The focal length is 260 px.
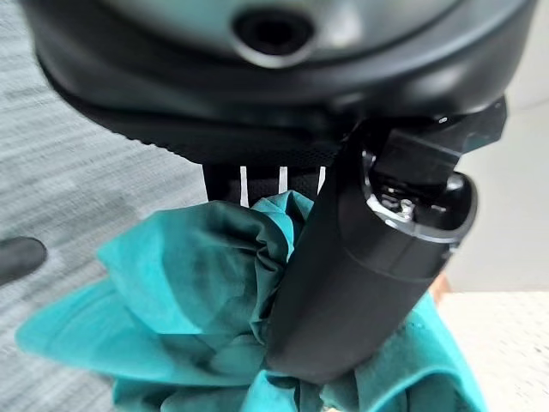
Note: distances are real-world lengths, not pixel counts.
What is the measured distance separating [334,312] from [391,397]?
0.105 feet

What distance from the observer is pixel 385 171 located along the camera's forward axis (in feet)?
0.201

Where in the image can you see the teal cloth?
(188,292)

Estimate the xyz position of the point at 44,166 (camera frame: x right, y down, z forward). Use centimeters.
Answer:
(-43.6, -8.8, 46.5)

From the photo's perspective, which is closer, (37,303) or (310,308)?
(310,308)

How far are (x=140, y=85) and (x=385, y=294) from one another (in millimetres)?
68

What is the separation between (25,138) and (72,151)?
7.0 centimetres

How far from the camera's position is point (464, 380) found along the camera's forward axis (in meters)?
0.067

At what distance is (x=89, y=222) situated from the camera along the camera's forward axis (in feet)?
1.610

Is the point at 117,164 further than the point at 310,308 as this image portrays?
Yes

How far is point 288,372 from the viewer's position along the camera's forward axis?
0.081 metres

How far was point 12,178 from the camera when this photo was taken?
0.439 m

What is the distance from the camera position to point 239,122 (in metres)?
0.059

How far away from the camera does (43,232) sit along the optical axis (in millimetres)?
452

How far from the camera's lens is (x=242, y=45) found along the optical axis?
44 millimetres

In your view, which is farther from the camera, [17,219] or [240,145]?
[17,219]

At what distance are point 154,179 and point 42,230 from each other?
0.206 meters

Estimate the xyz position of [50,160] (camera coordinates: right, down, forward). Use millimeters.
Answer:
(-430, -102, 471)
